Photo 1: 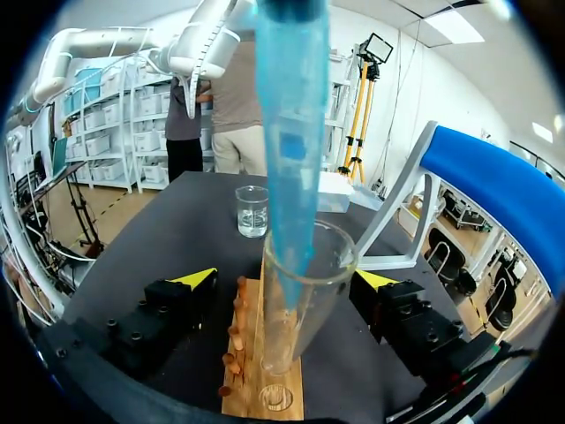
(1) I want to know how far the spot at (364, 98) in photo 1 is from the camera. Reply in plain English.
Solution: The depth at the spot at (364, 98) in photo 1 is 1.811 m.
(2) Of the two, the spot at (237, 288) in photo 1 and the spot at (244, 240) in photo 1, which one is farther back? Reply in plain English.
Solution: Of the spot at (237, 288) in photo 1 and the spot at (244, 240) in photo 1, the more distant from the viewpoint is the spot at (244, 240) in photo 1.
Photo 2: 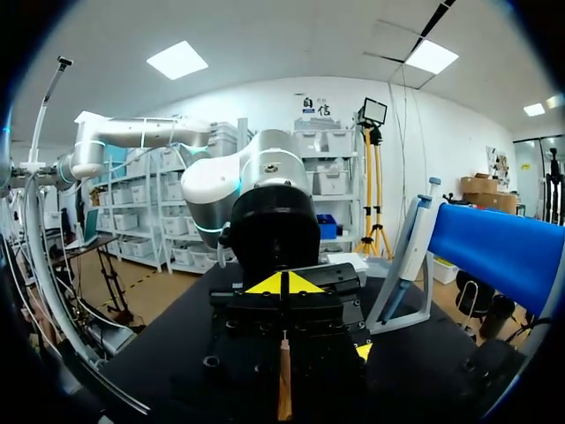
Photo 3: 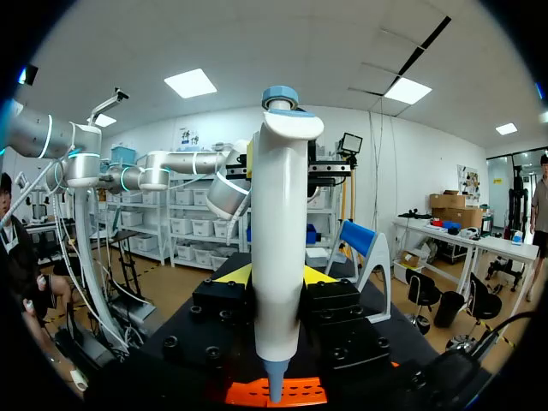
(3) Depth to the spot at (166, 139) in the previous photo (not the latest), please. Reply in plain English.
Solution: Seen from the camera, the spot at (166, 139) in the previous photo (not the latest) lies at a depth of 0.482 m.
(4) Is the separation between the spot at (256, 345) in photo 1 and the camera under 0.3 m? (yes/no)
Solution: Yes.
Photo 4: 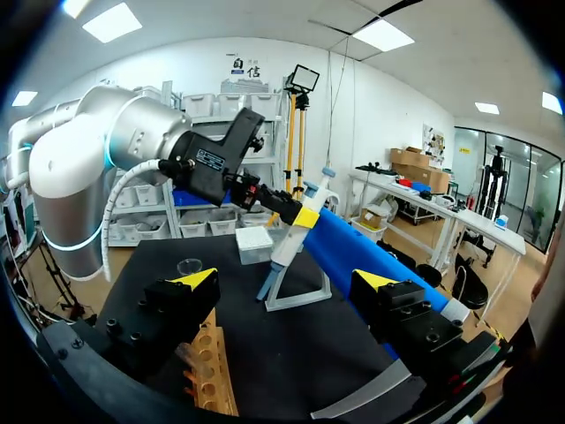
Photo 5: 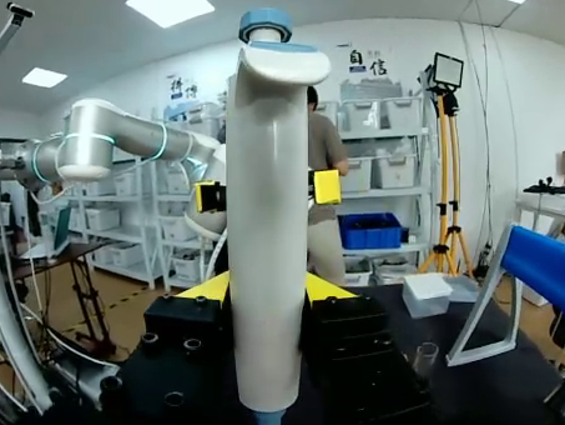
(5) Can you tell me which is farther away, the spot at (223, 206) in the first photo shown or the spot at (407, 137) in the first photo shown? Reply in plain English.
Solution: Comparing the spot at (407, 137) in the first photo shown and the spot at (223, 206) in the first photo shown, the more distant object is the spot at (407, 137) in the first photo shown.
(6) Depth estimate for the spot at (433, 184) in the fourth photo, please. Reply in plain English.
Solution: The range from the camera to the spot at (433, 184) in the fourth photo is 2.256 m.
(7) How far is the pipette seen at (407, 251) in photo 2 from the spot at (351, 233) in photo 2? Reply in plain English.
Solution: The distance from the pipette seen at (407, 251) in photo 2 to the spot at (351, 233) in photo 2 is 1.791 m.
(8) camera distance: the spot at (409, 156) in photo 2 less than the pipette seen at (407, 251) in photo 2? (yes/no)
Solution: No.
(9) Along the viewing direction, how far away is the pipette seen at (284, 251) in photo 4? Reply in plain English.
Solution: Relative to the camera, the pipette seen at (284, 251) in photo 4 sits at a depth of 0.250 m.
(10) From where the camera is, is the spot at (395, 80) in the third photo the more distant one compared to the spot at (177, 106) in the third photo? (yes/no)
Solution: No.
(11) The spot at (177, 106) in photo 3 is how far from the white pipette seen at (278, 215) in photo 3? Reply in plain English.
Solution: The distance of the white pipette seen at (278, 215) in photo 3 from the spot at (177, 106) in photo 3 is about 3.372 m.
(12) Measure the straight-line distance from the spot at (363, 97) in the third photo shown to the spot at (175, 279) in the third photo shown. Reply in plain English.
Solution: Going straight from the spot at (363, 97) in the third photo shown to the spot at (175, 279) in the third photo shown covers 3.731 m.
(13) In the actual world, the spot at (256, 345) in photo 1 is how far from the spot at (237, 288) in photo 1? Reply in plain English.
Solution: The direct distance between the spot at (256, 345) in photo 1 and the spot at (237, 288) in photo 1 works out to 0.103 m.
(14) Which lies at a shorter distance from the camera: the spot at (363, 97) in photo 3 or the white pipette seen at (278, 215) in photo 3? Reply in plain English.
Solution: Comparing the spot at (363, 97) in photo 3 with the white pipette seen at (278, 215) in photo 3, the nearer to the camera is the white pipette seen at (278, 215) in photo 3.
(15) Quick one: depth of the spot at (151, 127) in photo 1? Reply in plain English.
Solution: The spot at (151, 127) in photo 1 sits 1.835 m from the camera.
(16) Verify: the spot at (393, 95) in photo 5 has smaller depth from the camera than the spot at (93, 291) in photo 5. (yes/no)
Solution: No.
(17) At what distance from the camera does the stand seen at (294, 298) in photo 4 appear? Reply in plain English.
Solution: In camera coordinates, the stand seen at (294, 298) in photo 4 has a depth of 0.406 m.
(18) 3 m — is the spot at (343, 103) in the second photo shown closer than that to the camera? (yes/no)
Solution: Yes.
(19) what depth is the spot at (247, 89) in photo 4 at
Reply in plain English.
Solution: The distance from the camera to the spot at (247, 89) in photo 4 is 1.915 m.
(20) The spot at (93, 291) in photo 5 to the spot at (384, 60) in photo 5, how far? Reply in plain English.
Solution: The actual distance between the spot at (93, 291) in photo 5 and the spot at (384, 60) in photo 5 is close to 2.992 m.
